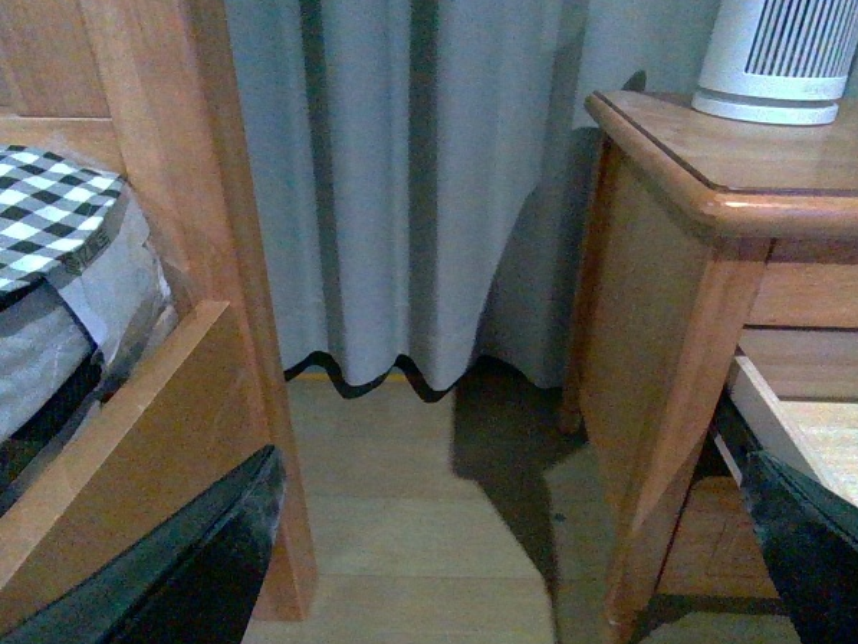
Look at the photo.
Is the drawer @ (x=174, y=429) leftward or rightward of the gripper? left
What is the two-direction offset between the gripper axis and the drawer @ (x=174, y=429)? 6.9 in left and 5.4 in down
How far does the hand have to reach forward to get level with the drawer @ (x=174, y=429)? approx. 7.5 in
